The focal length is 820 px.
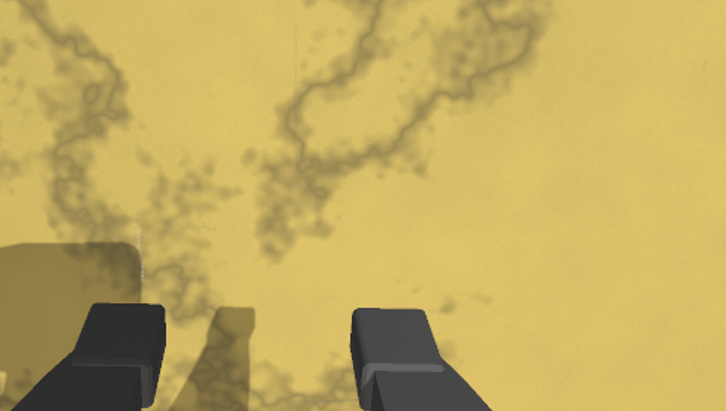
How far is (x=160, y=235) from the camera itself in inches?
9.01

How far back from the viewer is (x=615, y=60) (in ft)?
0.725

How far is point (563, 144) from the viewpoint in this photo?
0.227 m

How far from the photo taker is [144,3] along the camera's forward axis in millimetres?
209

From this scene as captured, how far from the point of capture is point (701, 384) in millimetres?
253

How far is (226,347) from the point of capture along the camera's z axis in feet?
0.791

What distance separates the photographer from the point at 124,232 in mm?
228

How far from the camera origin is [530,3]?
0.215m

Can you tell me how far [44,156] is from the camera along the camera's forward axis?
220 millimetres
